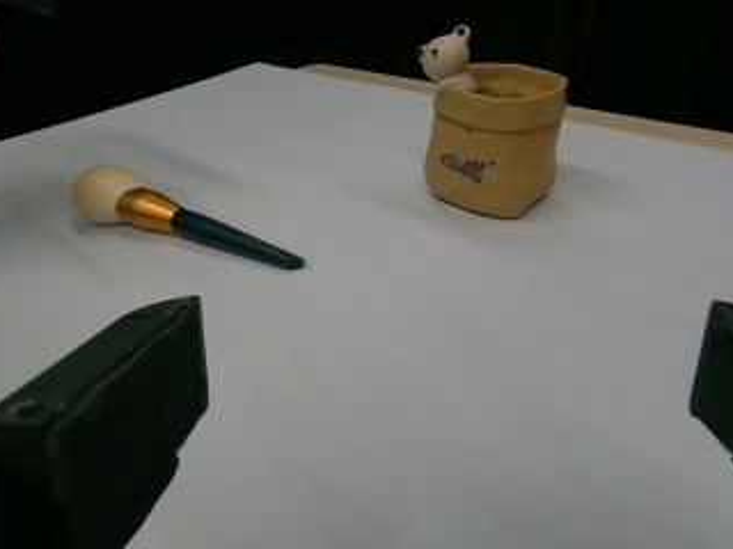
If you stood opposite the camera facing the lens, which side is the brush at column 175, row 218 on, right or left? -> right
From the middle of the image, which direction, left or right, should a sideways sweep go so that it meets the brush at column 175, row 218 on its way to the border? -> left
